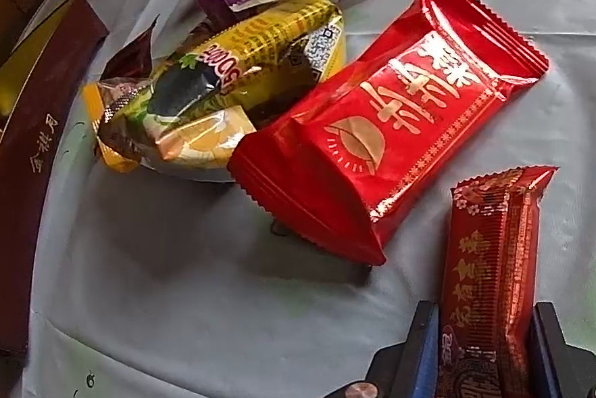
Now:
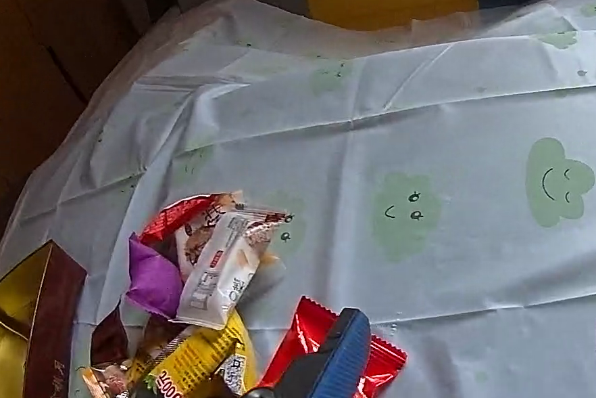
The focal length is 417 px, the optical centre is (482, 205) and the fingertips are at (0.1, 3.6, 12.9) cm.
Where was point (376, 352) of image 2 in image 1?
[514, 52]
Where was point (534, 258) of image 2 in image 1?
out of view
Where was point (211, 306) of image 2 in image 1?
out of view
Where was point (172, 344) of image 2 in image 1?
[230, 27]
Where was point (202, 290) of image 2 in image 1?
out of view
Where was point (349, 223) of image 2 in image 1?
out of view
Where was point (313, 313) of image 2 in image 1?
out of view
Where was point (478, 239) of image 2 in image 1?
out of view
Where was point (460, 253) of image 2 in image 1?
out of view
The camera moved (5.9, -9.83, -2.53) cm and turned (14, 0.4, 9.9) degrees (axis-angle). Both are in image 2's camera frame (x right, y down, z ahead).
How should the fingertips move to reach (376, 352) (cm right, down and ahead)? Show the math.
In image 1: (514, 52)
Lens distortion: too large to triangulate
Estimated depth: about 19.9 cm
Right of the camera: about -5.4 cm
Down from the camera: about 7.5 cm
From the fingertips = (right, down, depth) - fingertips = (-5.4, 7.5, 19.9) - (0.1, 3.6, 12.9) = (-5.5, 3.9, 7.0) cm
If I closed now, would that point be between the fingertips? no
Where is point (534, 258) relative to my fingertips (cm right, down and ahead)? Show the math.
In image 1: out of view, so can't triangulate
Estimated depth: about 23.1 cm
Right of the camera = (x - centre x) * depth / focal length = (534 - 482) * 23.1 / 417 = 2.9 cm
Down from the camera = (y - centre y) * depth / focal length = (258 - 205) * 23.1 / 417 = 2.9 cm
From the fingertips = (right, down, depth) - fingertips = (2.9, 2.9, 23.1) - (0.1, 3.6, 12.9) = (2.8, -0.7, 10.2) cm
If I closed now, would that point be between the fingertips? no
